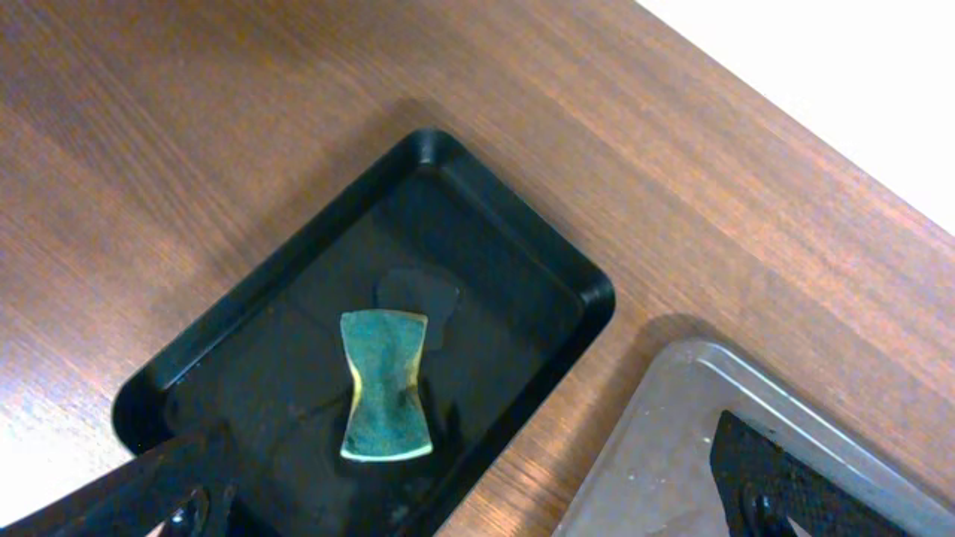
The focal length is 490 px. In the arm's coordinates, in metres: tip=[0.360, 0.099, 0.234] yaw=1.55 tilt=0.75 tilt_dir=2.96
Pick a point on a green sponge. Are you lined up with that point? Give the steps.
Green sponge: at (385, 382)
Going straight down, the gripper lands at: (423, 419)
Offset right in the image ~ -0.024 m
Offset up in the image ~ 0.021 m
Image right, in the arm's axes = (cos(yaw), sin(yaw)) = (cos(1.55), sin(1.55)) = (0.021, 1.000)
Image up, in the arm's axes = (-sin(yaw), cos(yaw)) = (-1.000, 0.021)
Move = offset right * image right + offset up * image up = -0.024 * (0.021, 1.000) + 0.021 * (-1.000, 0.021) = (-0.022, -0.024) m
Goal = tip + move = (0.360, 0.099) + (-0.022, -0.024) = (0.338, 0.075) m
Distance to move = sqrt((-0.022)**2 + (-0.024)**2) = 0.033 m
Lined up (within 0.02 m)? 0.033 >= 0.02, so no
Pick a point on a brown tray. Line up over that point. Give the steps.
Brown tray: at (716, 449)
Going straight down, the gripper lands at: (423, 419)
Offset right in the image ~ 0.048 m
Offset up in the image ~ -0.002 m
Image right, in the arm's axes = (cos(yaw), sin(yaw)) = (cos(1.55), sin(1.55)) = (0.021, 1.000)
Image up, in the arm's axes = (-sin(yaw), cos(yaw)) = (-1.000, 0.021)
Move = offset right * image right + offset up * image up = 0.048 * (0.021, 1.000) + (-0.002) * (-1.000, 0.021) = (0.003, 0.048) m
Goal = tip + move = (0.360, 0.099) + (0.003, 0.048) = (0.363, 0.147) m
Distance to move = sqrt(0.003**2 + 0.048**2) = 0.048 m
Lined up already (within 0.02 m)? 0.048 >= 0.02, so no
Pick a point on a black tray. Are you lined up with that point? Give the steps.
Black tray: at (493, 254)
Going straight down, the gripper lands at: (423, 419)
Offset right in the image ~ 0.049 m
Offset up in the image ~ 0.118 m
Image right, in the arm's axes = (cos(yaw), sin(yaw)) = (cos(1.55), sin(1.55)) = (0.021, 1.000)
Image up, in the arm's axes = (-sin(yaw), cos(yaw)) = (-1.000, 0.021)
Move = offset right * image right + offset up * image up = 0.049 * (0.021, 1.000) + 0.118 * (-1.000, 0.021) = (-0.117, 0.051) m
Goal = tip + move = (0.360, 0.099) + (-0.117, 0.051) = (0.243, 0.150) m
Distance to move = sqrt((-0.117)**2 + 0.051**2) = 0.128 m
Lined up (within 0.02 m)? 0.128 >= 0.02, so no
